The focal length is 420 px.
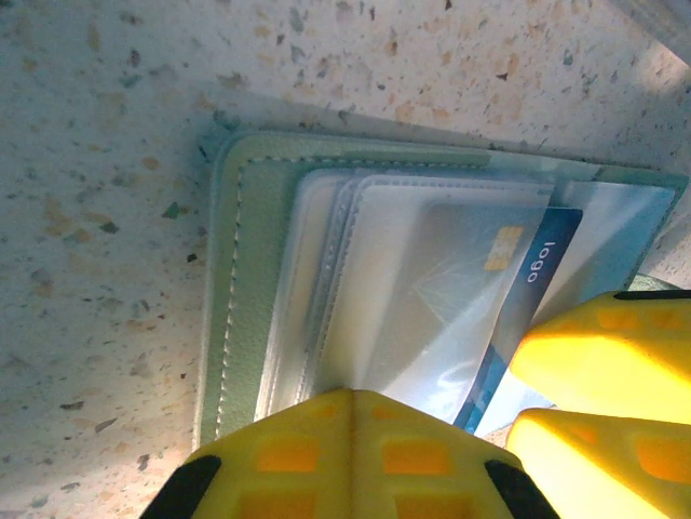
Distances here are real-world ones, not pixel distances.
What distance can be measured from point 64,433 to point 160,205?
0.044 m

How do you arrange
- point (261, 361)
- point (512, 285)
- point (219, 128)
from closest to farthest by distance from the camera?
point (219, 128) → point (261, 361) → point (512, 285)

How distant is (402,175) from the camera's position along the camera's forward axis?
75 millimetres

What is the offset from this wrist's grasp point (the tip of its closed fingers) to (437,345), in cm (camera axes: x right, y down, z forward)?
(2.1, -1.3, 1.0)

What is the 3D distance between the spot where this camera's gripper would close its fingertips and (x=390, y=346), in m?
0.017

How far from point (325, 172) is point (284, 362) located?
3.9 centimetres

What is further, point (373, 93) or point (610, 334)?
point (610, 334)

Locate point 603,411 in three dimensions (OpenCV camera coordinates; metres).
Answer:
(0.077, 0.045, 0.124)

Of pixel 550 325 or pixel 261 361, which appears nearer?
pixel 261 361

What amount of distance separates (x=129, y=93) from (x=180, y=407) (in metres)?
0.058

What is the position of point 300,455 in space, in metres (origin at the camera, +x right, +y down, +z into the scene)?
(-0.007, 0.032, 0.069)

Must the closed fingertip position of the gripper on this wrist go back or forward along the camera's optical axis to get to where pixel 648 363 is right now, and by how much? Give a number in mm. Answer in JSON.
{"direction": "forward", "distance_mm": 18}

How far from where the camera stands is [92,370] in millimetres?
68

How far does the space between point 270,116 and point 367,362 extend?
55 mm

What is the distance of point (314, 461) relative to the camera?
6.6 cm

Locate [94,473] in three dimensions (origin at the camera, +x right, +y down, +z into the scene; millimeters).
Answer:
(-47, 40, 78)

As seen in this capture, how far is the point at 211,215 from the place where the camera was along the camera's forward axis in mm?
65

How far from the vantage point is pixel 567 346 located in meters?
0.120

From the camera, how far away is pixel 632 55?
0.102m

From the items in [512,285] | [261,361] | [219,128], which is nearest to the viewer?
[219,128]

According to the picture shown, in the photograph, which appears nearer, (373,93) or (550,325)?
(373,93)

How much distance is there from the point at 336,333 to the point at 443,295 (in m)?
0.027

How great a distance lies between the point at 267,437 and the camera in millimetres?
71

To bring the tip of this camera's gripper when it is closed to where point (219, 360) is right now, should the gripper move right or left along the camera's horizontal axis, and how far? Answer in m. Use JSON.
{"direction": "left", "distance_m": 0.025}

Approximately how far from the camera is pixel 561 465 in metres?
0.090

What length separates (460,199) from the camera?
0.276ft
